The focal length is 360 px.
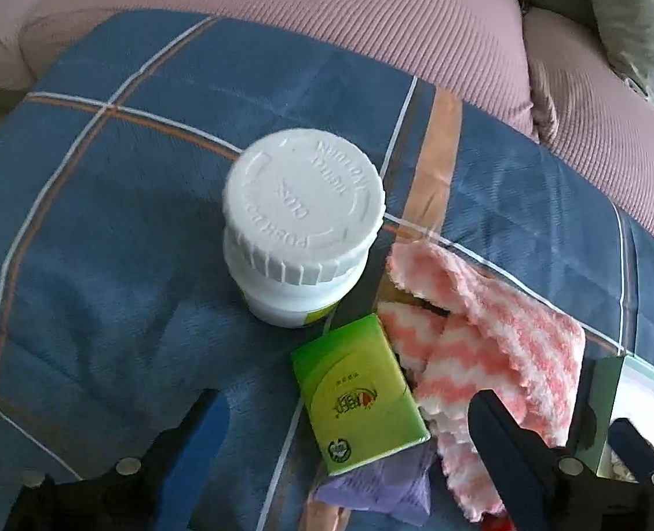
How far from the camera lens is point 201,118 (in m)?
0.213

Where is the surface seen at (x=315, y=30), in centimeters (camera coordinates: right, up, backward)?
(-1.4, 22.5, -28.5)

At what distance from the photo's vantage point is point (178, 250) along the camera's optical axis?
0.184 metres

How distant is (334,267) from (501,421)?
0.224 feet

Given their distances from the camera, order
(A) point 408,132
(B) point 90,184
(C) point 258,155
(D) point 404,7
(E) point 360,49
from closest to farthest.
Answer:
(C) point 258,155
(B) point 90,184
(A) point 408,132
(E) point 360,49
(D) point 404,7

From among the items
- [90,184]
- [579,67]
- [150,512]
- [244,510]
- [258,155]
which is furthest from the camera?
[579,67]

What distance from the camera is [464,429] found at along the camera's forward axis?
14.6 centimetres

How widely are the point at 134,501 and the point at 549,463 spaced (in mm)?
105

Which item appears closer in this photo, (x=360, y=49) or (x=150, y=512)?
(x=150, y=512)

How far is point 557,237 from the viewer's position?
232 millimetres

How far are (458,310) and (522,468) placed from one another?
0.094 meters

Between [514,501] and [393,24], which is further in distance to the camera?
[393,24]

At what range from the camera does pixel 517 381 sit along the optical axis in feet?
0.464

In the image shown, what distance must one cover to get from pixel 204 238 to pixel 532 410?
0.631ft

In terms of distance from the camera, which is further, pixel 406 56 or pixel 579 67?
pixel 579 67

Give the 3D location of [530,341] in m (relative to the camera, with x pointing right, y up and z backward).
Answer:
(0.096, -0.034, -0.145)

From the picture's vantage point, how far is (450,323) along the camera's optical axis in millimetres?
164

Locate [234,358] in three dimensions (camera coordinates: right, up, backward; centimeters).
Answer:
(-4.7, -4.7, -17.3)

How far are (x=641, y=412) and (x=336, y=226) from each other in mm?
311

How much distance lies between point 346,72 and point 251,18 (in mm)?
131

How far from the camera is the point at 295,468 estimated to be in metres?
0.159

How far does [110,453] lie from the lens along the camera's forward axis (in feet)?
0.470

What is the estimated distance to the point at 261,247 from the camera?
0.099 m
